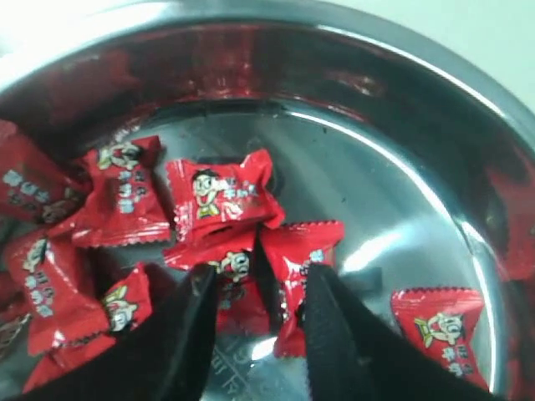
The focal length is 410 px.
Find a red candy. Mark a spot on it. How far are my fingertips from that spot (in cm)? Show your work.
Where the fingertips would meet: pixel (264, 291), depth ≈ 12.0 cm
Red candy: pixel (216, 196), depth ≈ 12.8 cm
Forward = object depth − fingertip depth = 12.8 − 12.0 = 0.8 cm
Right of the fingertips ≈ -1.5 cm
Down from the fingertips ≈ -2.7 cm
Straight-line distance = √(forward² + right² + down²) = √(0.8² + (-1.5)² + (-2.7)²) = 3.2 cm
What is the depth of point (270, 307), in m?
0.14
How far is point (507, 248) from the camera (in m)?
0.14
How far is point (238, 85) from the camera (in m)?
0.14
